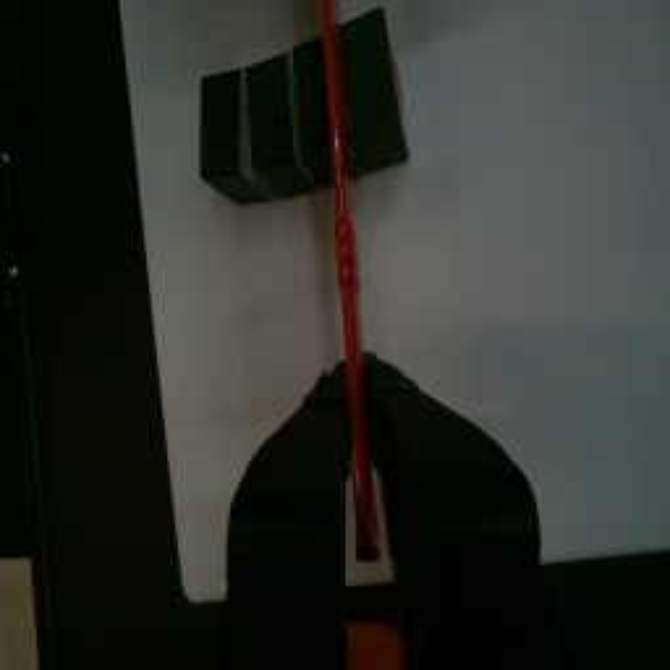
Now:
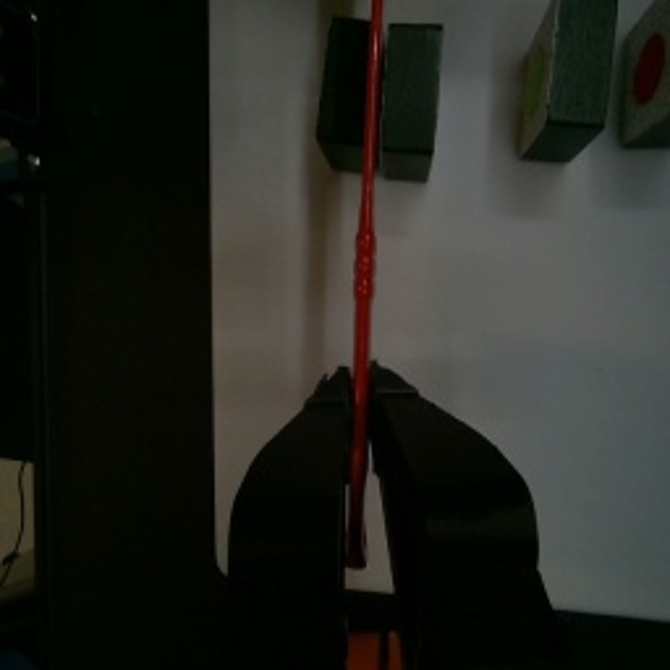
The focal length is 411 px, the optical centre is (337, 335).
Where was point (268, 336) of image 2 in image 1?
[205, 359]
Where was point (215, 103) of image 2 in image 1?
[145, 175]
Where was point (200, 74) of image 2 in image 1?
[131, 156]
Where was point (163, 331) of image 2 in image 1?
[122, 377]
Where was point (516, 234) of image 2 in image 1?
[401, 208]
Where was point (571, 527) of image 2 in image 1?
hidden
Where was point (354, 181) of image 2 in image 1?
[260, 205]
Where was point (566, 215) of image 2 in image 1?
[442, 179]
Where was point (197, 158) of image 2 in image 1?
[135, 224]
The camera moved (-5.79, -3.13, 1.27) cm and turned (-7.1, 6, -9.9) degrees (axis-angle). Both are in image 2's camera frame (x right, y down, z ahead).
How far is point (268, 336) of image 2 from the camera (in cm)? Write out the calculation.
Match in image 1: (205, 359)
Lens distortion: small
Without the rotation = (205, 359) rotated by (7.1, -6, 9.9) degrees = (157, 280)
Parallax in x = 157 − 268 = -111 px
Pixels from centre = 157 − 337 = -180 px
Depth = (focal length × move right − pixels from centre × move ahead) / parallax = (411 × (-5.79) − (-180) × 1.27) / (-111) = (-2379.69 − (-228.6)) / (-111) = -2151.09 / (-111) = 19.4 cm
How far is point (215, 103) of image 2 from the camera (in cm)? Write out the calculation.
Match in image 1: (145, 175)
Lens distortion: small, but non-square pixels can throw off triangulation
Estimated depth ≈ 19.4 cm
